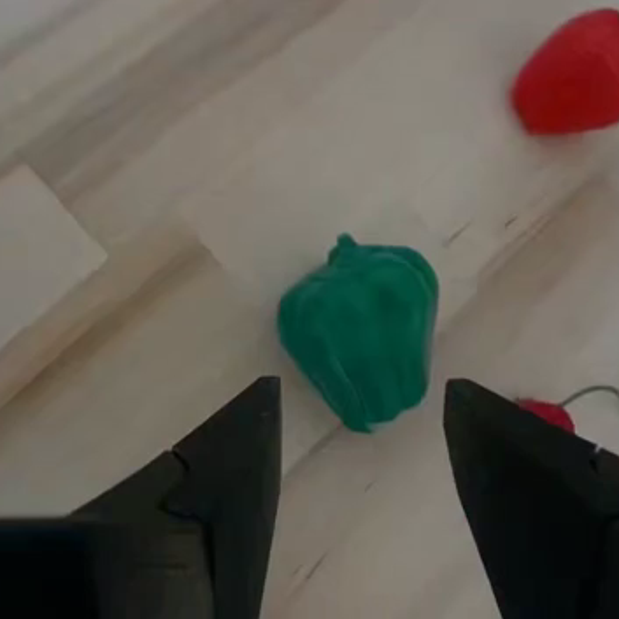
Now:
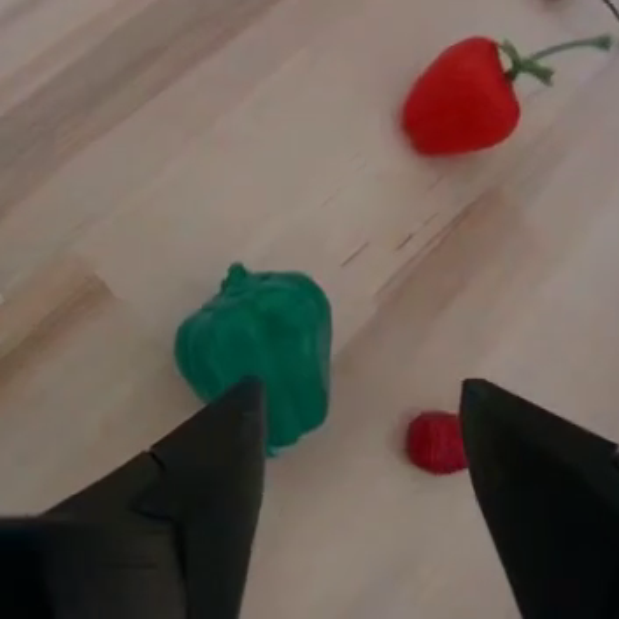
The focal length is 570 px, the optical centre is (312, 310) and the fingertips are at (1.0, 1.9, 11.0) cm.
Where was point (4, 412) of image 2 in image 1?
[103, 371]
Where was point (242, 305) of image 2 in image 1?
[353, 277]
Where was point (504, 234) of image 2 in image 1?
[611, 220]
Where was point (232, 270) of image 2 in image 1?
[340, 241]
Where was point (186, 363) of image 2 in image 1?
[289, 334]
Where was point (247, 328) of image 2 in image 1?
[355, 301]
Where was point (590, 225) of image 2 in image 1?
out of view
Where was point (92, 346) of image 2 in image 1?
[193, 310]
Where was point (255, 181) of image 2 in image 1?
[359, 153]
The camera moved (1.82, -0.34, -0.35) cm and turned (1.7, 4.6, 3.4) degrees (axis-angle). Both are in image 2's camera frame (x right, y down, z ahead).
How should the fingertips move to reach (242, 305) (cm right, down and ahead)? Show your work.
In image 1: (353, 277)
Lens distortion: small
Without the rotation = (353, 277) rotated by (-1.7, -4.6, -3.4) degrees = (306, 293)
Parallax in x = 306 - 242 = 64 px
Pixels from centre = 306 - 312 = -6 px
Depth = (focal length * move right - pixels from centre * move ahead) / parallax = (570 * 1.82 - (-6) * (-0.35)) / 64 = (1037.4 - 2.1) / 64 = 1035.3 / 64 = 16.2 cm
Right of the camera = (x - centre x) * depth / focal length = (242 - 312) * 16.2 / 570 = -2.0 cm
Down from the camera = (y - centre y) * depth / focal length = (305 - 310) * 16.2 / 570 = -0.1 cm
From the fingertips = (right, down, depth) - fingertips = (-2.0, -0.1, 16.2) - (1.0, 1.9, 11.0) = (-3.0, -2.0, 5.2) cm
Between the fingers? no
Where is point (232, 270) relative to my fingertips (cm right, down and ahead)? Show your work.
In image 1: (340, 241)
Lens distortion: small
Without the rotation = (340, 241) rotated by (-1.7, -4.6, -3.4) degrees = (291, 258)
Parallax in x = 291 - 232 = 59 px
Pixels from centre = 291 - 312 = -21 px
Depth = (focal length * move right - pixels from centre * move ahead) / parallax = (570 * 1.82 - (-21) * (-0.35)) / 59 = (1037.4 - 7.35) / 59 = 1030.05 / 59 = 17.5 cm
Right of the camera = (x - centre x) * depth / focal length = (232 - 312) * 17.5 / 570 = -2.5 cm
Down from the camera = (y - centre y) * depth / focal length = (270 - 310) * 17.5 / 570 = -1.2 cm
From the fingertips = (right, down, depth) - fingertips = (-2.5, -1.2, 17.5) - (1.0, 1.9, 11.0) = (-3.5, -3.1, 6.5) cm
Between the fingers? no
